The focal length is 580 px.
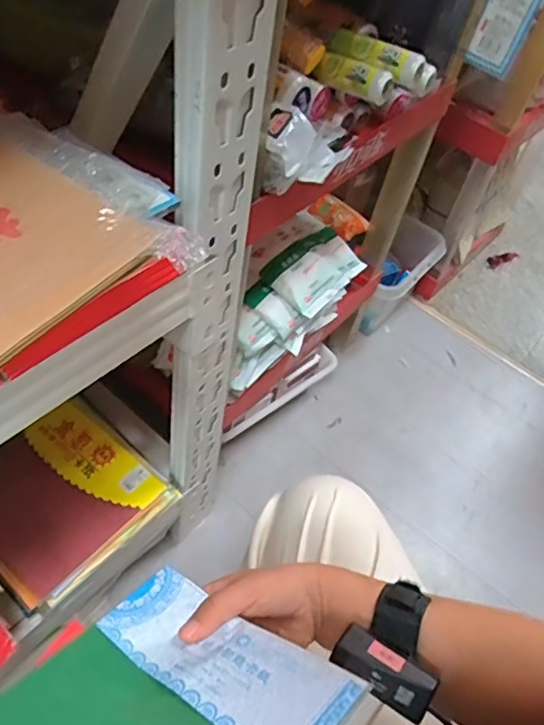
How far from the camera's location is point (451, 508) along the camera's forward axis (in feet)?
3.567

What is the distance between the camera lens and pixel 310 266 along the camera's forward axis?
37.61 inches

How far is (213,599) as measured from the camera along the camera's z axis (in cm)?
43.7

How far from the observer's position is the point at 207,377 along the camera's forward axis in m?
0.695

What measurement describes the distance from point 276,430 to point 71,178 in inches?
34.16

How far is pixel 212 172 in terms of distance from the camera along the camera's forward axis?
477 mm

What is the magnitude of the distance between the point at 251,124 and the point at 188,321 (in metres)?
0.200

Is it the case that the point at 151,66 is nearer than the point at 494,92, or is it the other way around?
the point at 151,66

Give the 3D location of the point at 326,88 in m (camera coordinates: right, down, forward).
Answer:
(0.067, -0.334, 0.706)

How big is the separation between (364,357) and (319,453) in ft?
0.929

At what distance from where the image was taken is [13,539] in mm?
733

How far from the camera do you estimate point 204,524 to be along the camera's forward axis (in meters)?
1.017

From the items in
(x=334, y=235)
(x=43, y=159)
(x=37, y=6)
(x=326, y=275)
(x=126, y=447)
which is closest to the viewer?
(x=43, y=159)

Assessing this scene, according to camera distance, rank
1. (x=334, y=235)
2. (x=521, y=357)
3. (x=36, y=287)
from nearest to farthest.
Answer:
(x=36, y=287), (x=334, y=235), (x=521, y=357)

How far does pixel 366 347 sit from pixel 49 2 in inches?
35.94

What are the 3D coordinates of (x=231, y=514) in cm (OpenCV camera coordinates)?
(-7.2, 27.1, 103.0)

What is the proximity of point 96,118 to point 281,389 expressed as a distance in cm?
67.8

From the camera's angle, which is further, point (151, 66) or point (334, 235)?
point (334, 235)

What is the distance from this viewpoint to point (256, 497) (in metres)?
1.061

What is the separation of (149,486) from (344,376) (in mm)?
585

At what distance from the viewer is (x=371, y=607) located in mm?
440

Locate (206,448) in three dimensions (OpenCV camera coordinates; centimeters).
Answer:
(-9.5, 12.5, 84.0)

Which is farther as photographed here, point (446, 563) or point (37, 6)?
point (446, 563)
